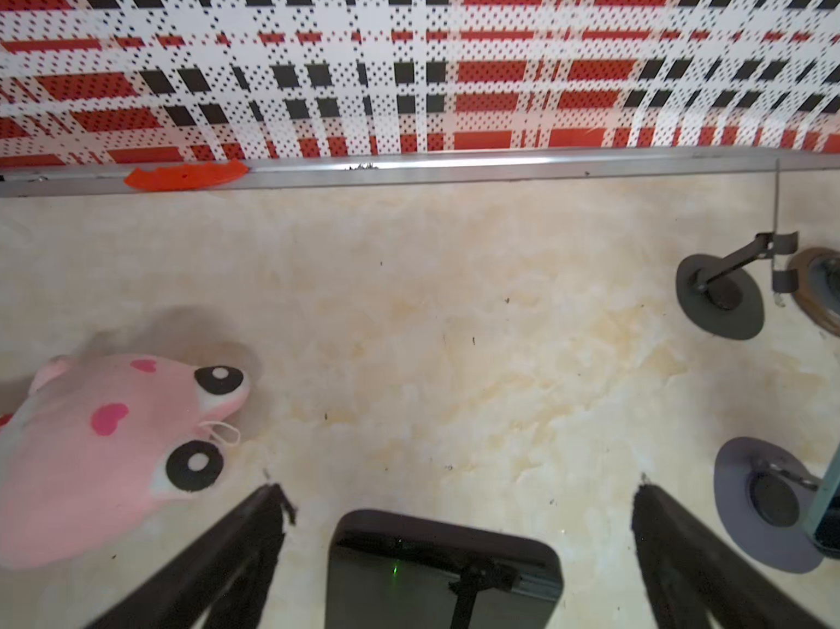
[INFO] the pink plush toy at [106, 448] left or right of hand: left
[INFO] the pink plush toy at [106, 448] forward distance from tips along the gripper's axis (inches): 3.1
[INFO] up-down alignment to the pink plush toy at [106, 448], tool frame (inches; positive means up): -2.5
